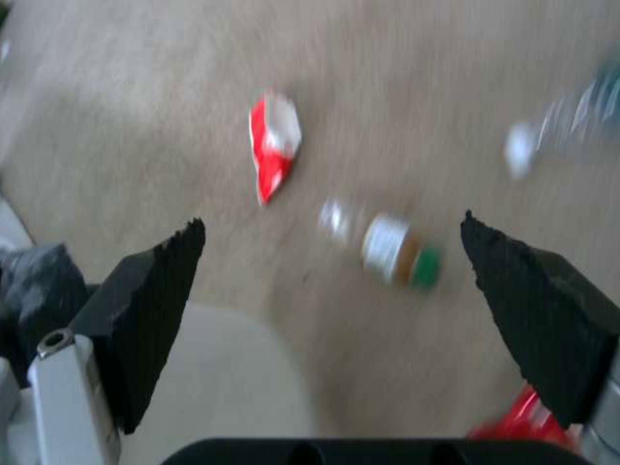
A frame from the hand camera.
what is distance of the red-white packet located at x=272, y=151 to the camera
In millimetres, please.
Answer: Approximately 537 millimetres.
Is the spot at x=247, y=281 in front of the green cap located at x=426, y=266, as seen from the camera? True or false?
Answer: False.
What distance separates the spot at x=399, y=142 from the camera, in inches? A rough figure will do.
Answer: Approximately 18 inches.
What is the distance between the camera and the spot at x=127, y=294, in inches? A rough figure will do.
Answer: Approximately 3 inches.
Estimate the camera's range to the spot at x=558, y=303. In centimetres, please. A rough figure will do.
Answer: Approximately 8 centimetres.
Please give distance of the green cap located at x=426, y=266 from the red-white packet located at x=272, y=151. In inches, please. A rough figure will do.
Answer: Approximately 11 inches.
